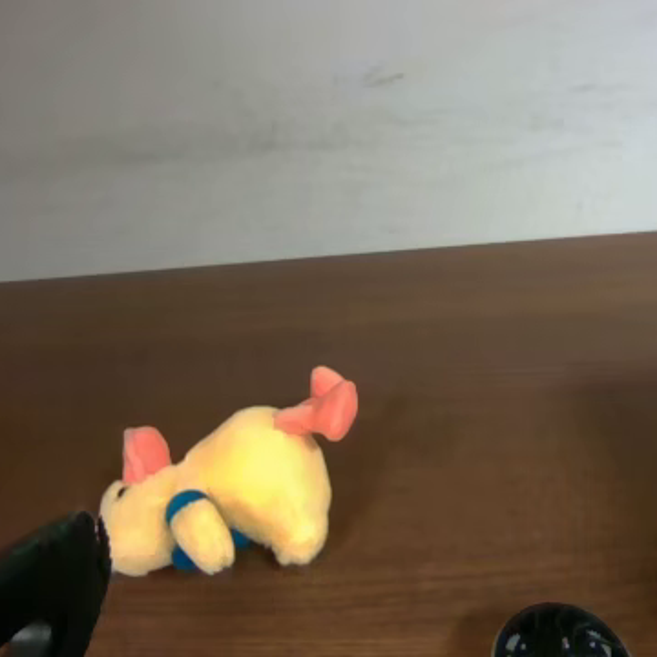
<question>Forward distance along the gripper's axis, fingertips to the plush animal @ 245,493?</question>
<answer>Still 14.9 centimeters.</answer>
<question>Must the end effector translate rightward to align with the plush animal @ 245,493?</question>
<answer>No.</answer>
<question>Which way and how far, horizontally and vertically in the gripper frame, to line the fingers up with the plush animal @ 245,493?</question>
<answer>Move 6.9 centimeters left and 12.2 centimeters down.</answer>
